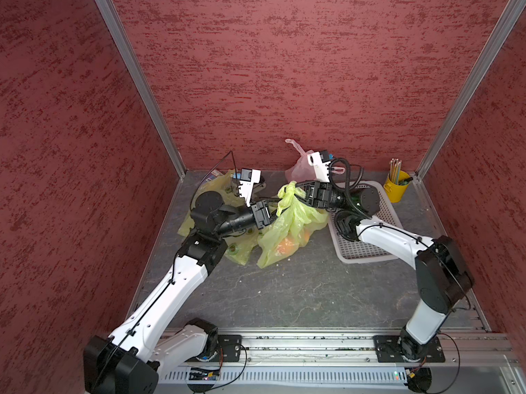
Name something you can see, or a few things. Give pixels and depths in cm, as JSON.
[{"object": "yellow pencil cup", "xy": [396, 193], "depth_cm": 107.1}, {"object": "colored pencils bundle", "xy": [395, 164], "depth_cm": 102.4}, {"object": "white slotted cable duct", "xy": [177, 375], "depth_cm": 71.6}]
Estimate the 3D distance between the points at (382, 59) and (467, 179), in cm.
55.0
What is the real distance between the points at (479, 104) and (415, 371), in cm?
91.6
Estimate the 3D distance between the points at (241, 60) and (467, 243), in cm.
106.6
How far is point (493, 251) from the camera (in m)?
0.832
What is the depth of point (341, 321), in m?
0.809
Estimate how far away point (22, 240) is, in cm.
52.1
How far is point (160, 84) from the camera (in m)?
0.931
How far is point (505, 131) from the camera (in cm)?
78.8
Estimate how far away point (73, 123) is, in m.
0.643
